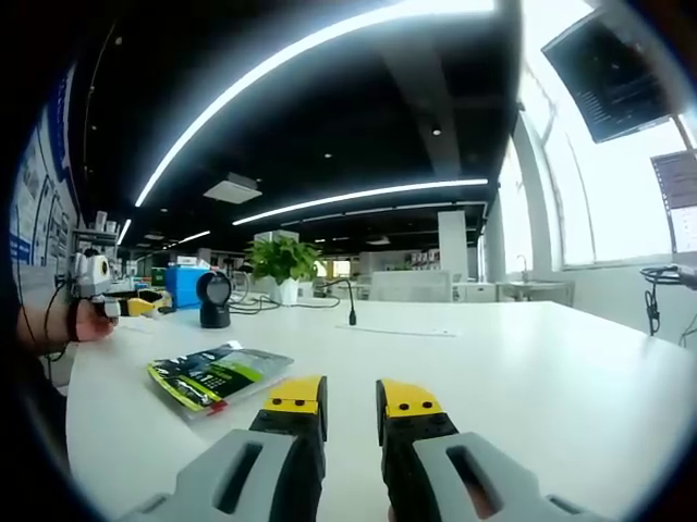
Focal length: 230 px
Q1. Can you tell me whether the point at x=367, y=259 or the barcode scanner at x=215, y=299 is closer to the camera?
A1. the barcode scanner at x=215, y=299

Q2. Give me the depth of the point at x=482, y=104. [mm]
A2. 1968 mm

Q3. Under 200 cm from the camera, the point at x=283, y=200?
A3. no

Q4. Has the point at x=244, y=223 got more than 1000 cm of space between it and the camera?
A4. no

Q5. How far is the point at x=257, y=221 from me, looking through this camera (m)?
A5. 5.102 m

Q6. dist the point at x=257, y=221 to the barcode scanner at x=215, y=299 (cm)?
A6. 526.8 cm

